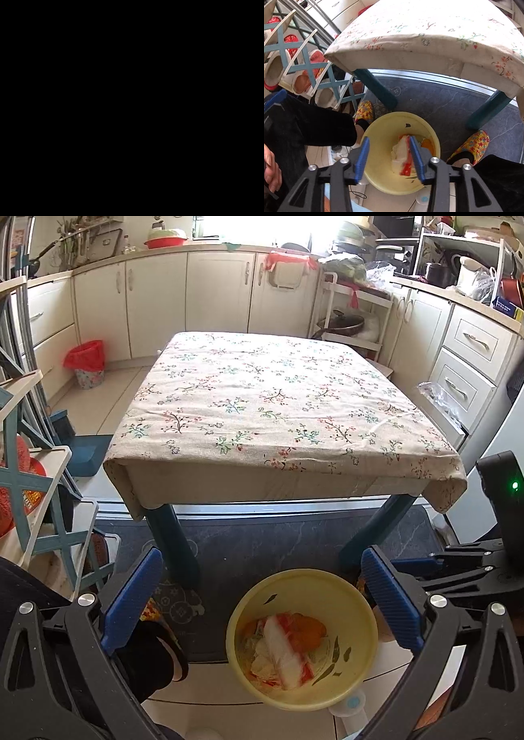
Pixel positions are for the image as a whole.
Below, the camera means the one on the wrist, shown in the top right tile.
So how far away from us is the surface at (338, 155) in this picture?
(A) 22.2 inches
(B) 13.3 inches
(A) 22.2 inches
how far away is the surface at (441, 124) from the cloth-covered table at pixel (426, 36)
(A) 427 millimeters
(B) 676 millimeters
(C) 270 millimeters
(A) 427 millimeters
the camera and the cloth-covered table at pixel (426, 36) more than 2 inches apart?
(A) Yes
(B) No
(A) Yes
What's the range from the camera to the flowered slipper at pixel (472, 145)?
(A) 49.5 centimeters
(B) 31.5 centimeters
(B) 31.5 centimeters
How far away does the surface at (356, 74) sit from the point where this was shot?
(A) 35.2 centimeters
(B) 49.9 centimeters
(A) 35.2 centimeters
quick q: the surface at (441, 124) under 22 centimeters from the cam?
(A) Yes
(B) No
(B) No
